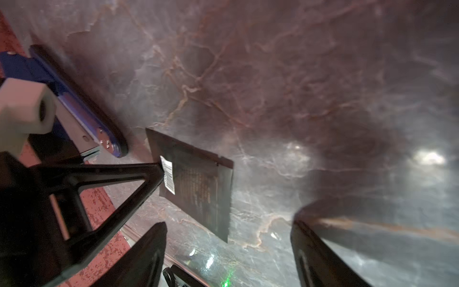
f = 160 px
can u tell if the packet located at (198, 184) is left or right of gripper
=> left
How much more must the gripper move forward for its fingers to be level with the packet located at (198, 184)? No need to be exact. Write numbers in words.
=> five centimetres
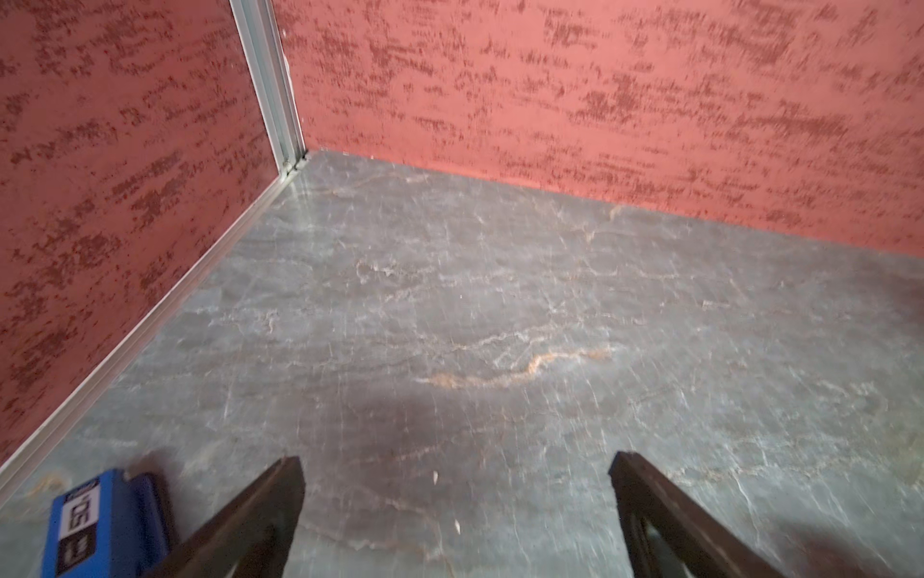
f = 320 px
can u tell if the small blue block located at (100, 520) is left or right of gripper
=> left
